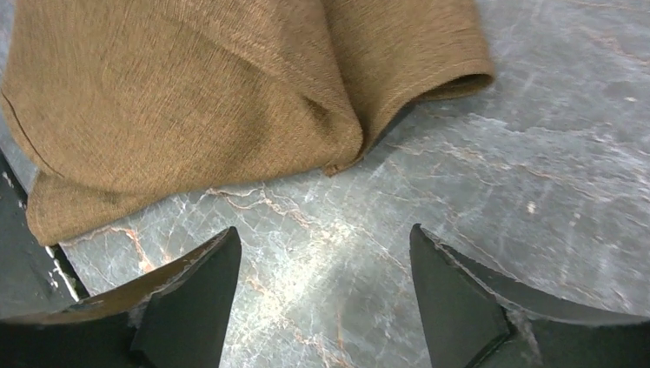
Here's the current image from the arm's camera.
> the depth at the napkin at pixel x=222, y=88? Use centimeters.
approx. 20.2 cm
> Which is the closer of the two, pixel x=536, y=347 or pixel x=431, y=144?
pixel x=536, y=347
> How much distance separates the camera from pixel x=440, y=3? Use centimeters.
approx. 19.9 cm
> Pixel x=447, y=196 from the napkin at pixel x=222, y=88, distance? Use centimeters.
approx. 13.4 cm
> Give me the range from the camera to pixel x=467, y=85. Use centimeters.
approx. 20.1 cm
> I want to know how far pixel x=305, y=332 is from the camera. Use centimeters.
approx. 20.2 cm
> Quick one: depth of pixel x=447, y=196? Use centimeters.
approx. 20.1 cm
